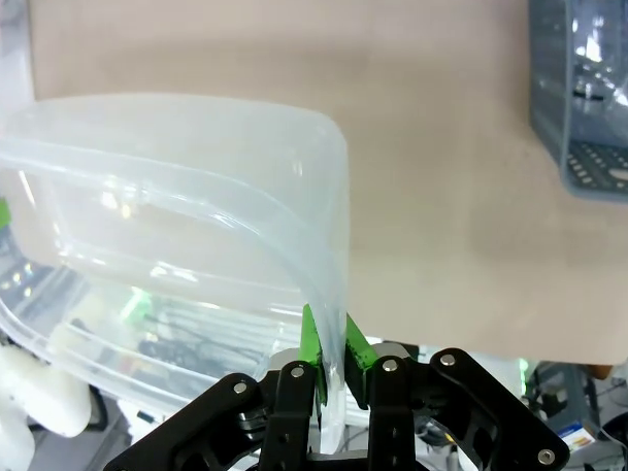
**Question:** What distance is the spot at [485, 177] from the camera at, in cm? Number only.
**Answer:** 36.0

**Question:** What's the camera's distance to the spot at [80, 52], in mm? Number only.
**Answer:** 388

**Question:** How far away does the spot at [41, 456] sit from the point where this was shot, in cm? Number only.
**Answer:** 240.3

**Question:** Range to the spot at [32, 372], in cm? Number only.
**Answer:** 53.7

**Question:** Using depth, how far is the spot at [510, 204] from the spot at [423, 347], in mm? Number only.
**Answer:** 237

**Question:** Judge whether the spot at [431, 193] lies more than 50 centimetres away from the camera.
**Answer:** Nope.

